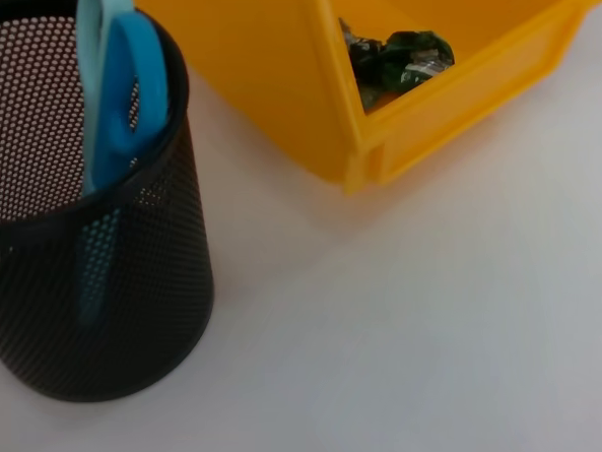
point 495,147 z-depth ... 28.3 centimetres.
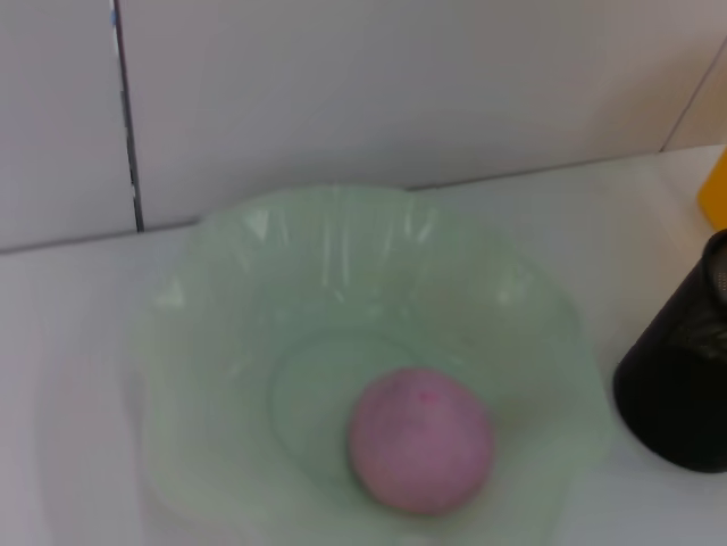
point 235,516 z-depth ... 25.8 centimetres.
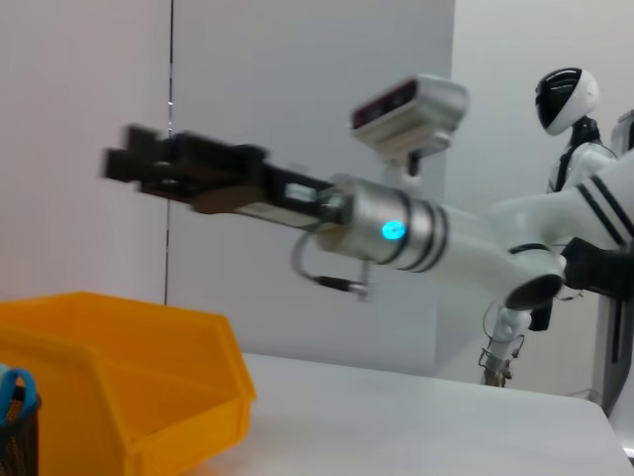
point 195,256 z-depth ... 88.6 centimetres.
